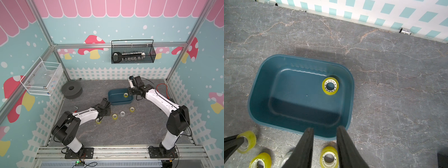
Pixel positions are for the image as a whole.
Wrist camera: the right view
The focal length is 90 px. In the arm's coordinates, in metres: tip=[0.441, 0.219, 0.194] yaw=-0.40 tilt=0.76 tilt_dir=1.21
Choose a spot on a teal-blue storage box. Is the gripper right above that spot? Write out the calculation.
Teal-blue storage box: at (262, 90)
Going straight down, the gripper lands at: (327, 121)
Error right in the image ≈ -0.181 m
Error up in the image ≈ 0.077 m
Image right, in the arm's axes = (cos(yaw), sin(yaw)) = (cos(-0.40), sin(-0.40)) = (0.921, -0.389)
Image up, in the arm's axes = (-sin(yaw), cos(yaw)) = (0.389, 0.921)
Move = error right · image right + error up · image up = -0.181 · (0.921, -0.389) + 0.077 · (0.389, 0.921) = (-0.137, 0.141) m
Goal = tip + move = (0.441, 0.219) + (-0.137, 0.141) = (0.304, 0.360) m
Distance to move = √((-0.137)² + 0.141²) = 0.197 m
Lined up (within 0.02 m)? 0.197 ≥ 0.02, so no
